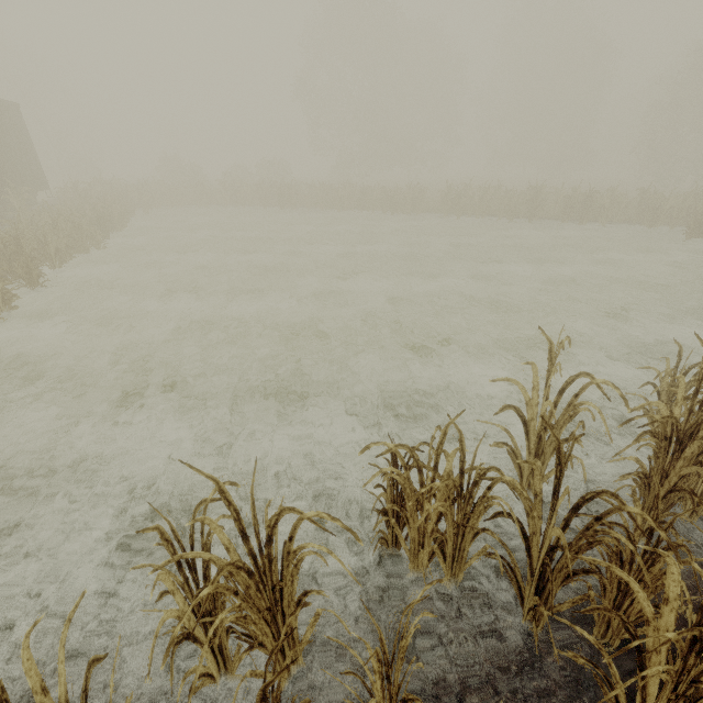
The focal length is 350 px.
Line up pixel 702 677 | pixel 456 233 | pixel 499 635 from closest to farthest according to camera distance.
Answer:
pixel 702 677 → pixel 499 635 → pixel 456 233

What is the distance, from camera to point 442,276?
12.5 metres

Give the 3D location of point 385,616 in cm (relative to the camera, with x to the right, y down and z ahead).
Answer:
(28, 220, 292)

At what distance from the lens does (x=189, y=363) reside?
23.5ft

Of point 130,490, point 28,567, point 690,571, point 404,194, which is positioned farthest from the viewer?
point 404,194

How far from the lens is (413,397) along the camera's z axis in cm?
594

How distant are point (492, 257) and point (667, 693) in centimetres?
1457

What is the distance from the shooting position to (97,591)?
10.5 ft

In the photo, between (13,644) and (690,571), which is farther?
(690,571)

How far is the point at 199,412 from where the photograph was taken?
5.70 metres

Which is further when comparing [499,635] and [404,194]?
[404,194]

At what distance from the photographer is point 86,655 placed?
9.03 ft

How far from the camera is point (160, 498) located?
414cm

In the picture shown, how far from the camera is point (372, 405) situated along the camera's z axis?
5.73 metres

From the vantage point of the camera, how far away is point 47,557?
138 inches

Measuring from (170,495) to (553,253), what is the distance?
16191 mm

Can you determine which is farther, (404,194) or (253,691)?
(404,194)

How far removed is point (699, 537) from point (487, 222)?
1981 cm
